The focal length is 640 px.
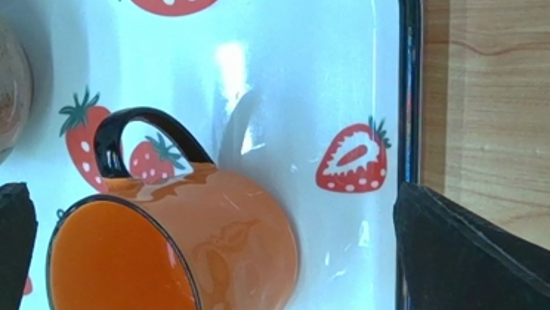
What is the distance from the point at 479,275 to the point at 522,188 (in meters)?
0.17

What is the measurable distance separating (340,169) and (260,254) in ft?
0.18

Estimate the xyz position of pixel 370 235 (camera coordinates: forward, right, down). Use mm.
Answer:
(294, 42, 36)

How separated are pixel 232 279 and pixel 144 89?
13.5cm

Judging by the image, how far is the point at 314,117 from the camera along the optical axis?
0.976ft

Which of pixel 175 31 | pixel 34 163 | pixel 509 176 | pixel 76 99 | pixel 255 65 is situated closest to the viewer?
pixel 509 176

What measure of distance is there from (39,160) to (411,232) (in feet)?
1.04

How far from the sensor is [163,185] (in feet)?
0.91

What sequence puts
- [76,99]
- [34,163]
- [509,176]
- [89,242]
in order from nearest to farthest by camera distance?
[509,176] < [89,242] < [76,99] < [34,163]

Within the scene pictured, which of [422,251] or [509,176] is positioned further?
[509,176]

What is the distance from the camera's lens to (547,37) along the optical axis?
0.25 m

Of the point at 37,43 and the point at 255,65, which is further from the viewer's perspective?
the point at 37,43

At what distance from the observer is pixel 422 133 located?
274 millimetres

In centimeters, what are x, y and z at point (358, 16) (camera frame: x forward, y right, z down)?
(27.7, 3.6, -6.0)

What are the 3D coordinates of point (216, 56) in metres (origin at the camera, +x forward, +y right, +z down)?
(0.318, -0.030, -0.050)

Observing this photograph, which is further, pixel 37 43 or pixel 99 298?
pixel 37 43

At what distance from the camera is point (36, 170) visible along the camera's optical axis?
15.82 inches

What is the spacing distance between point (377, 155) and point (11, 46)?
21.5 centimetres

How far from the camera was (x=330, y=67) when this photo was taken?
0.29 meters

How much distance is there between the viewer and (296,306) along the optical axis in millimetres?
319

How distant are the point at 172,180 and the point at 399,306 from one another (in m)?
0.11

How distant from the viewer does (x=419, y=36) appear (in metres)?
0.26

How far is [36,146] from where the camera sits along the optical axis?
39.8cm
